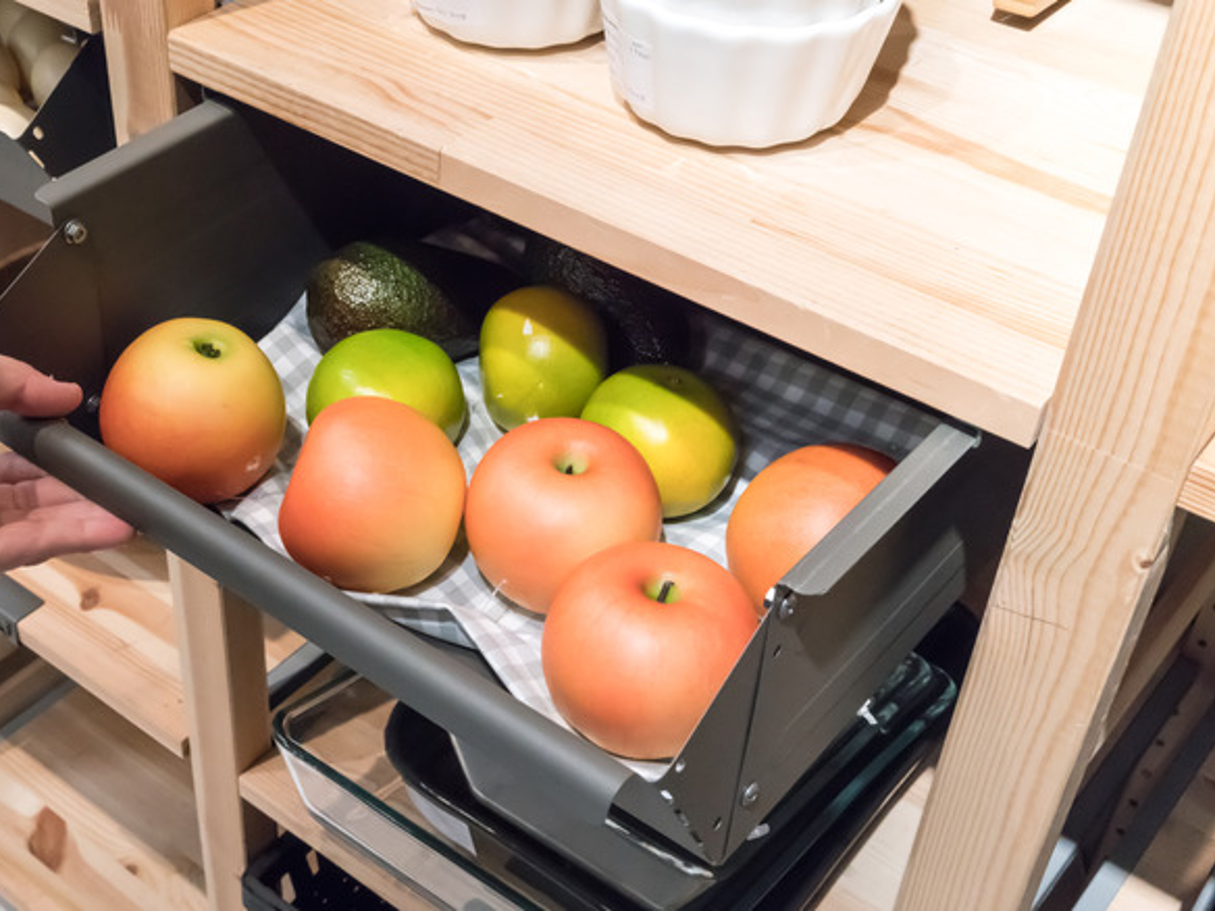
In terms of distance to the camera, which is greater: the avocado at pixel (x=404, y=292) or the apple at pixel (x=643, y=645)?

avocado

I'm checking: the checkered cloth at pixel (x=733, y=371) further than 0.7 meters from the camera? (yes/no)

Yes

